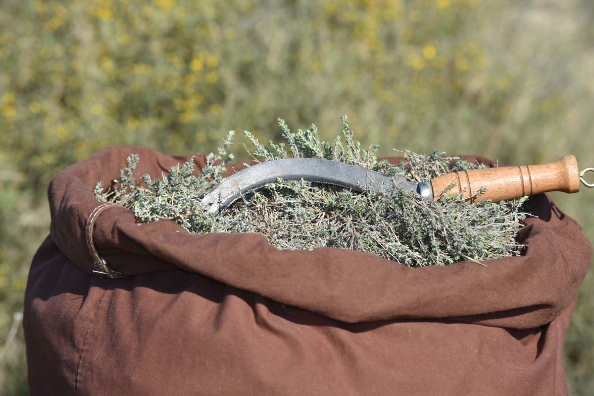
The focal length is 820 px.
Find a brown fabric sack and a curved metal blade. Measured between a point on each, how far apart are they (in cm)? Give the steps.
Brown fabric sack: at (285, 309), depth ≈ 64.6 cm
Curved metal blade: at (302, 172), depth ≈ 75.1 cm
Gap in the image plane ≈ 11.1 cm
Depth gap = 75.1 - 64.6 = 10.5 cm
Total distance = √(gap in the image plane² + depth gap²) = √(11.1² + 10.5²) = 15.3 cm
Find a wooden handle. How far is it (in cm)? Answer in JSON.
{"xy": [512, 180], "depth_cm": 74.8}
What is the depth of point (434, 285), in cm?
63.5
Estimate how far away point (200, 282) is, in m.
0.667
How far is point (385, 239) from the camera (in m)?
0.709
